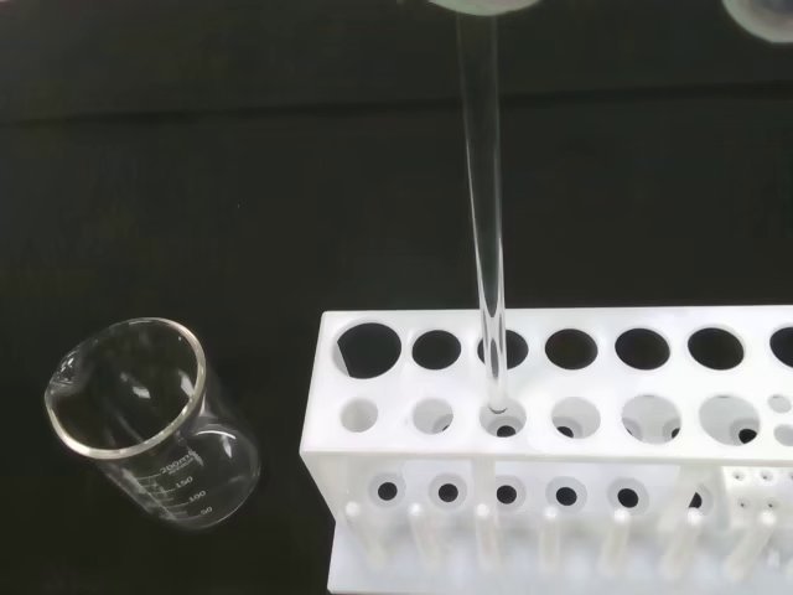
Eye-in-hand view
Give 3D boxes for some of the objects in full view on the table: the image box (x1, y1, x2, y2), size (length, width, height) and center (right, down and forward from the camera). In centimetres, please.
1. clear glass beaker: [45, 319, 260, 529]; [6.8, 6.7, 9.6]; [-11.0, 6.5, 36.7] cm

